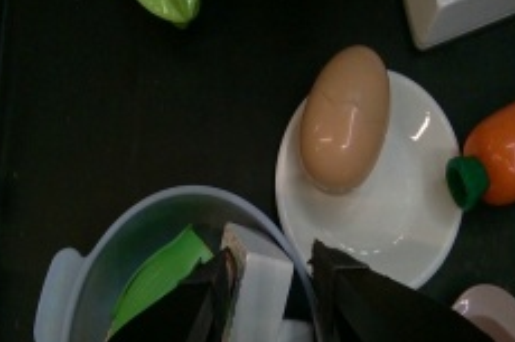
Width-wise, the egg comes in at 3.9 cm.
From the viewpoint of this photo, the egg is 16.5 cm away.
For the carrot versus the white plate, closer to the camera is the carrot.
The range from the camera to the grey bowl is 16.1 cm.
